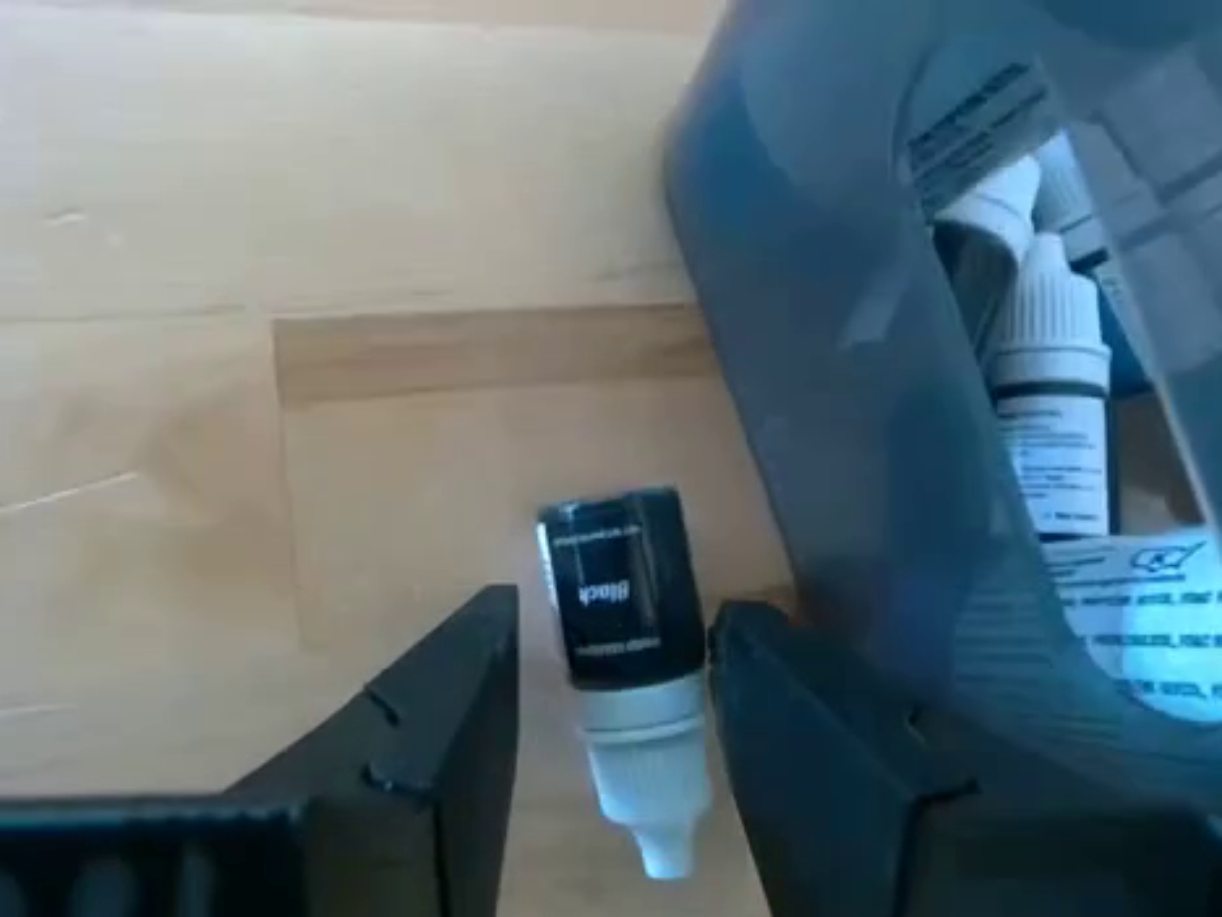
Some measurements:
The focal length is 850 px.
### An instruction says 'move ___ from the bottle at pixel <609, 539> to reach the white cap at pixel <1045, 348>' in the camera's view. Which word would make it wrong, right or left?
left

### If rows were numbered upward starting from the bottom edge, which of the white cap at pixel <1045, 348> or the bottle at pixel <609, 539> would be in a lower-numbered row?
the bottle

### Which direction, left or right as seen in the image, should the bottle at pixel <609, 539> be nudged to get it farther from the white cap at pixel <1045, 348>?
left

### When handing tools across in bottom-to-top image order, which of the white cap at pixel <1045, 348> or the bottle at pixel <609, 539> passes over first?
the bottle

